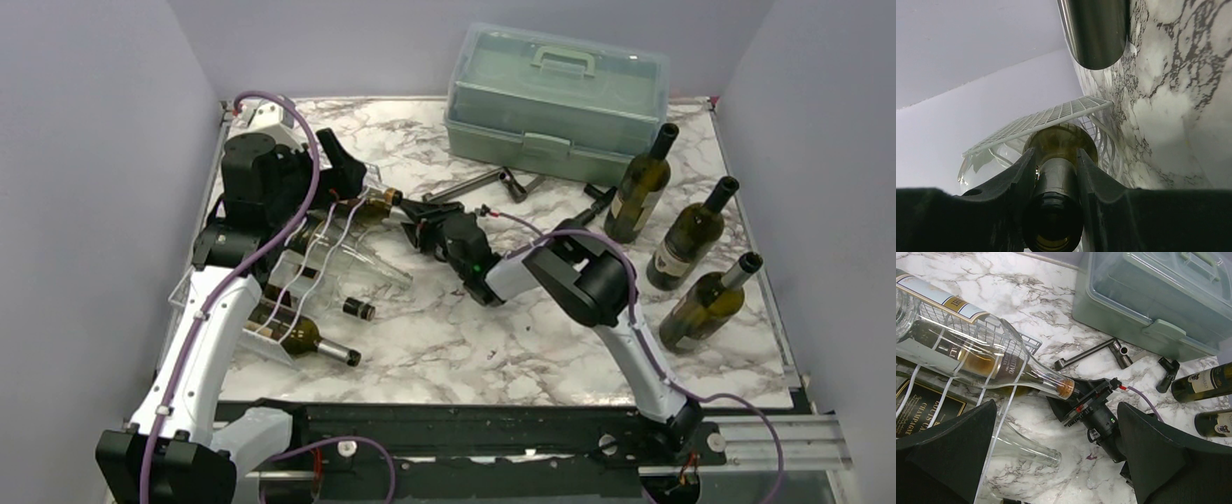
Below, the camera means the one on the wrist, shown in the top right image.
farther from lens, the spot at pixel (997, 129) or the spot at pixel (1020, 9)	the spot at pixel (997, 129)
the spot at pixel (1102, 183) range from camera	0.08 m
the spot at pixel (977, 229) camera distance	0.05 m
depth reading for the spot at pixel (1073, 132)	0.18 m
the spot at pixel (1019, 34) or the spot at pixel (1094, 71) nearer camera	the spot at pixel (1094, 71)
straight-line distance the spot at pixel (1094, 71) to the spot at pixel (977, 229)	0.21 m
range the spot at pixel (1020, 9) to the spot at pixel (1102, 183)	0.50 m
